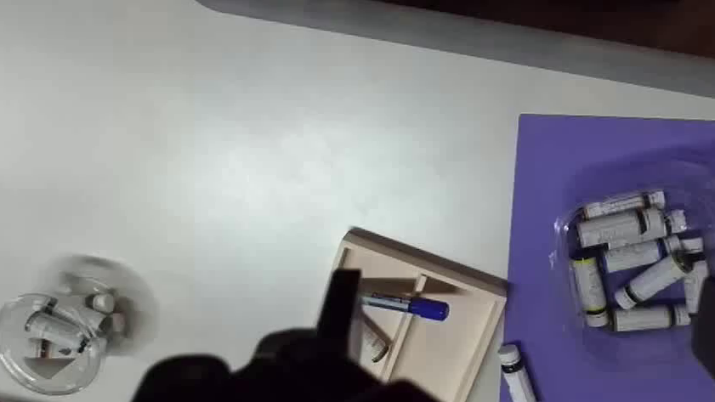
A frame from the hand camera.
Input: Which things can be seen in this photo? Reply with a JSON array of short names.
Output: ["white table", "purple mat", "wooden box with a divider", "blue-capped marker", "clear containers", "small labelled tubes", "black gripper"]
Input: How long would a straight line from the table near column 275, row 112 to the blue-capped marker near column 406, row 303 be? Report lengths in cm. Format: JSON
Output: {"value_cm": 23.6}
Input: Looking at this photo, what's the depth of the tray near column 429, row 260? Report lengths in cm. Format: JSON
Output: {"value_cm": 65.0}
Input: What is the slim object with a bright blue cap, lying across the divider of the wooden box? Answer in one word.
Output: Marker
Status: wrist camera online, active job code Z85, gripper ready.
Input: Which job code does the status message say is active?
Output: The active job code is Z85.
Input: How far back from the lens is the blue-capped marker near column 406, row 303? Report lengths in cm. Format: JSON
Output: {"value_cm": 62.9}
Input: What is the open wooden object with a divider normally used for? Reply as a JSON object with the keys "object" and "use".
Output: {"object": "wooden box", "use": "holding and sorting small items"}
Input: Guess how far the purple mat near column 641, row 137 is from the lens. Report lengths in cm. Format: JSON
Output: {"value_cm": 58.6}
